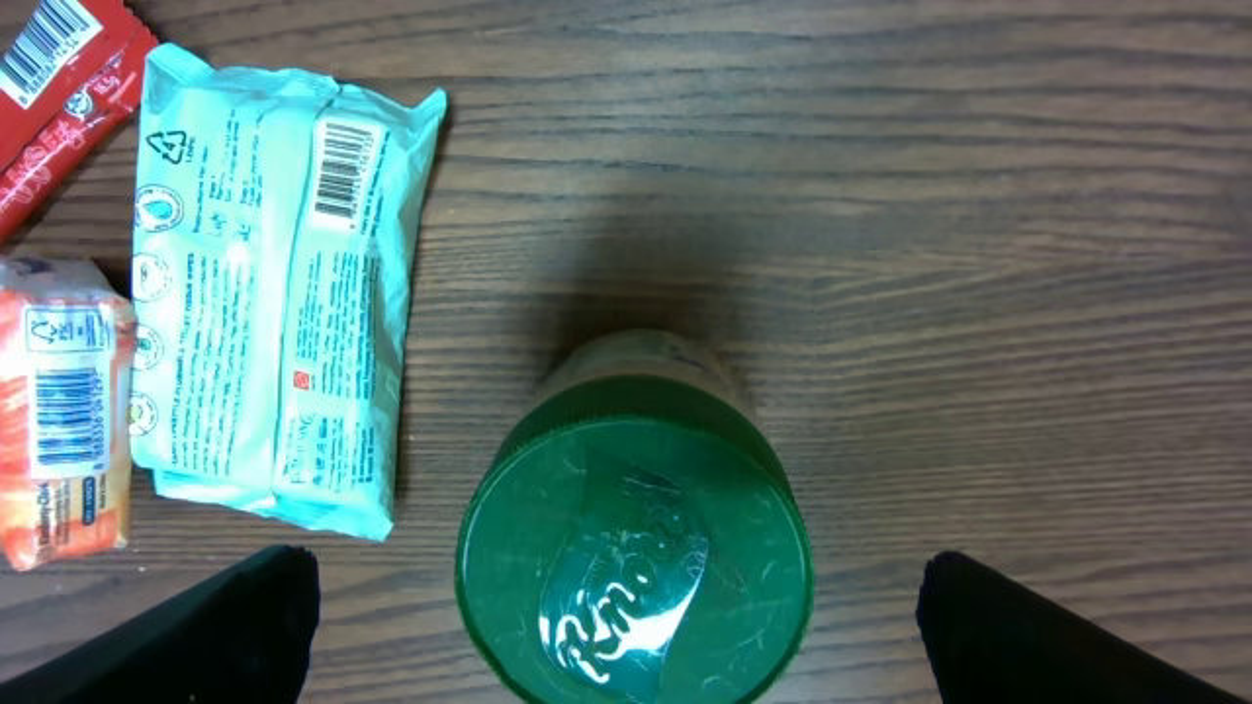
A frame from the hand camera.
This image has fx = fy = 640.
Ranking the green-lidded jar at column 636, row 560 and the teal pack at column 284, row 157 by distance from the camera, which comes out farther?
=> The teal pack.
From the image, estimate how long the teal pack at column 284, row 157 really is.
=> Roughly 5.0 inches.
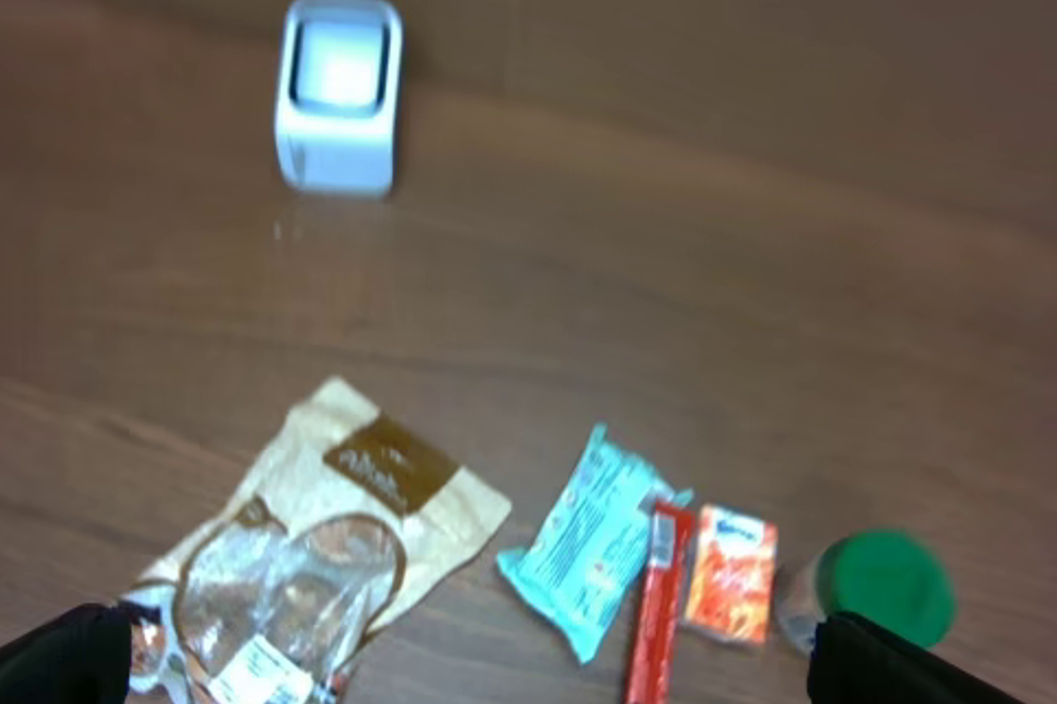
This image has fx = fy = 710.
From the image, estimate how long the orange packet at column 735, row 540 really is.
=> Roughly 3.1 inches.
